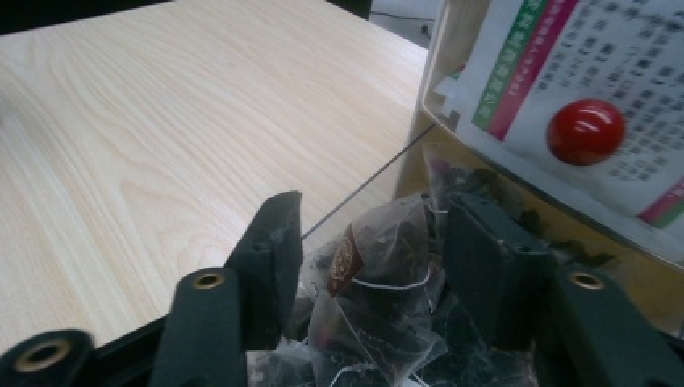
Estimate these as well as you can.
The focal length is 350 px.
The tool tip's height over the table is 10.4 cm.
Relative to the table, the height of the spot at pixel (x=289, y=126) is 0.0 cm.
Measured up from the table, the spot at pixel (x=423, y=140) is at 8.6 cm.
